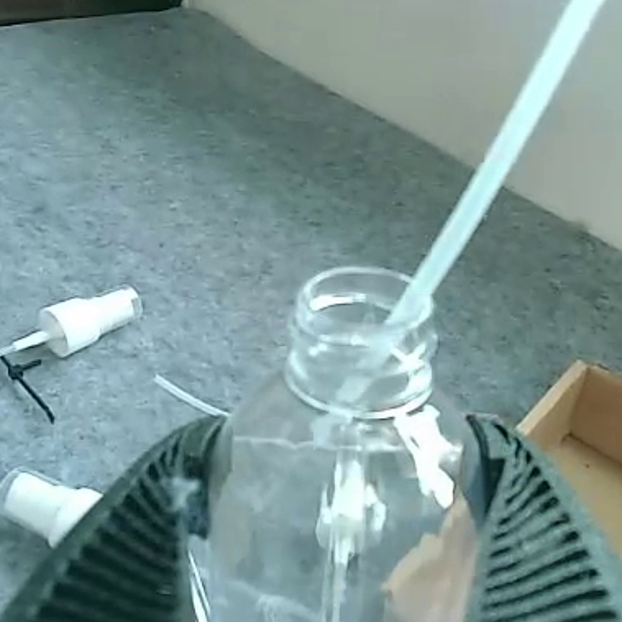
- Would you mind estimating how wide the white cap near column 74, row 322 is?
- 0.02m.
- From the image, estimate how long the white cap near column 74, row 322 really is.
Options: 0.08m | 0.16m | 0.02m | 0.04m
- 0.04m
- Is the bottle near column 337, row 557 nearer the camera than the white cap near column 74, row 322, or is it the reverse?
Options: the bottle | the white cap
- the bottle
